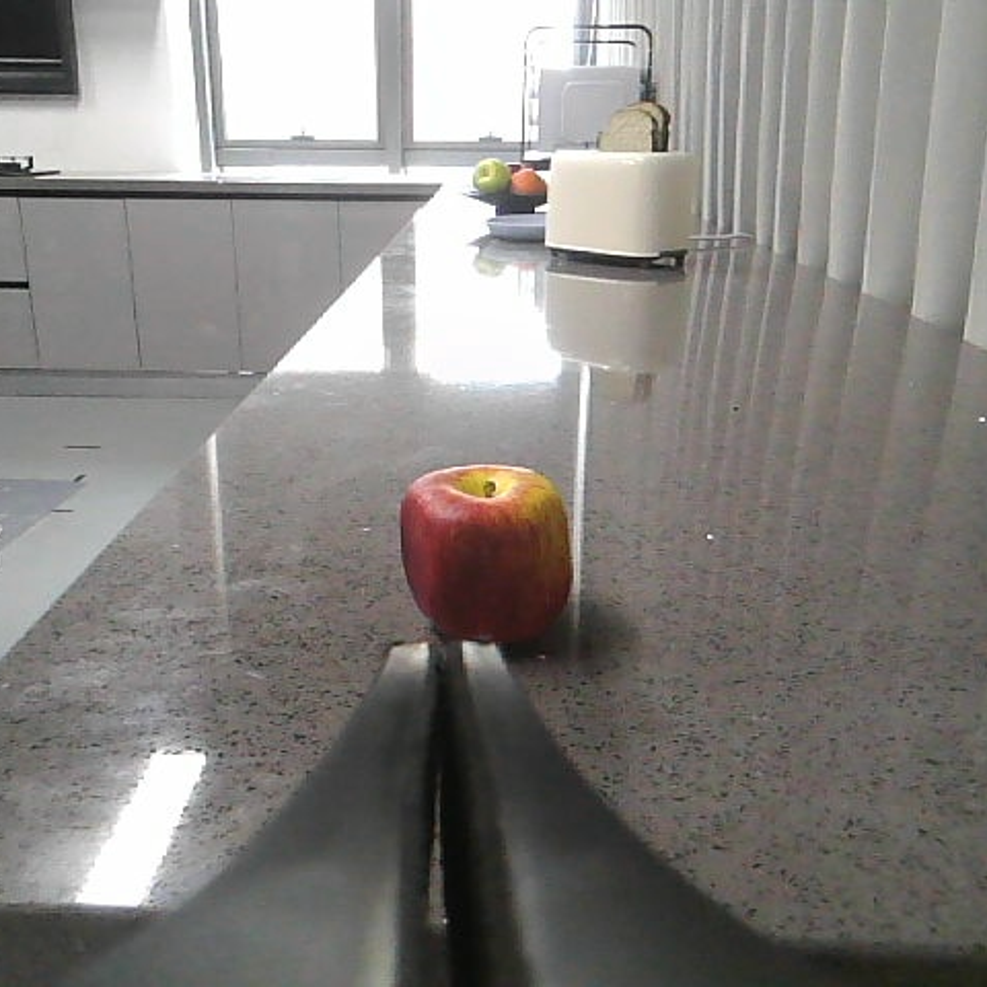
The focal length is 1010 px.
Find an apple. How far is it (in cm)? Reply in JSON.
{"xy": [484, 529], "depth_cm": 38.2}
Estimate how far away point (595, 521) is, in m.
0.538
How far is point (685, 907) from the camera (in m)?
0.072
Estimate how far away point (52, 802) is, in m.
0.311
